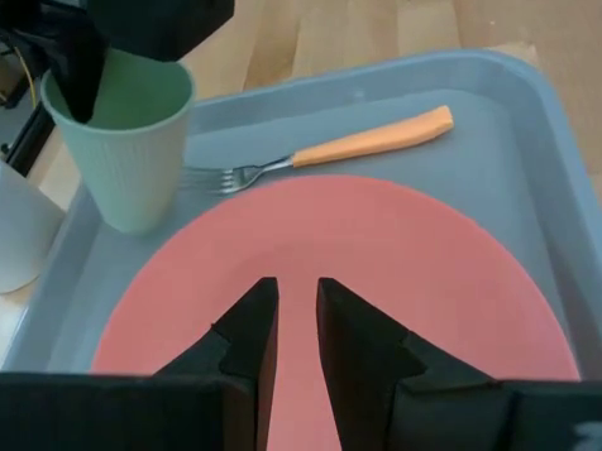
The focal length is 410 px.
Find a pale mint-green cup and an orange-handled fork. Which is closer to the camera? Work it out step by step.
Pale mint-green cup: at (133, 142), depth ≈ 21.4 cm
Orange-handled fork: at (354, 147), depth ≈ 29.1 cm
Compare the depths: 21.4 < 29.1
Closer: pale mint-green cup
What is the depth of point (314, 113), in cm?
33.9
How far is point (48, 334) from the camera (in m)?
0.289
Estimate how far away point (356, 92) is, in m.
0.323
